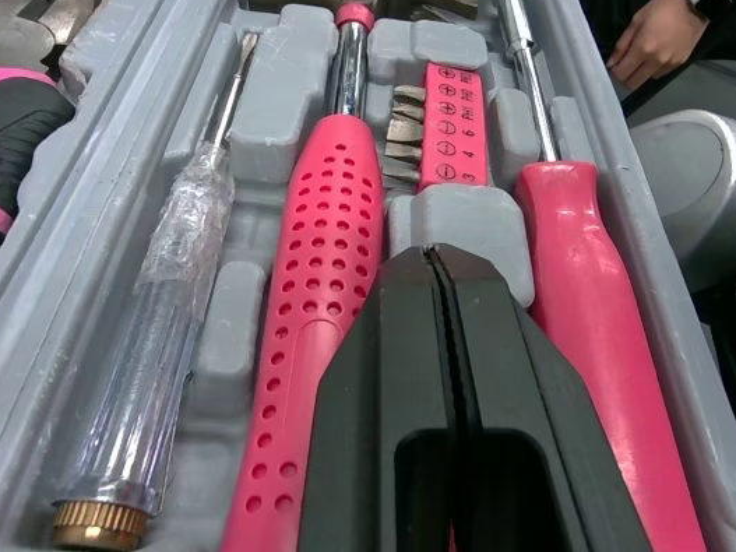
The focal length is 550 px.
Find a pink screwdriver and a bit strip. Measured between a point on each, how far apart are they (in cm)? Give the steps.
Pink screwdriver: pixel (592, 301), depth ~ 10.4 cm
Bit strip: pixel (433, 126), depth ~ 13.4 cm
Offset in the image plane ~ 4.7 cm
Depth offset = 13.4 - 10.4 = 3.0 cm
Total distance = sqrt(offset in the image plane**2 + depth offset**2) = sqrt(4.7**2 + 3.0**2) = 5.6 cm
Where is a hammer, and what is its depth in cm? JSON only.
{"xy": [324, 245], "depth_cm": 10.4}
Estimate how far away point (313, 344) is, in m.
0.091
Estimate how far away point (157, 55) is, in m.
0.131
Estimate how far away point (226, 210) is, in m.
0.111
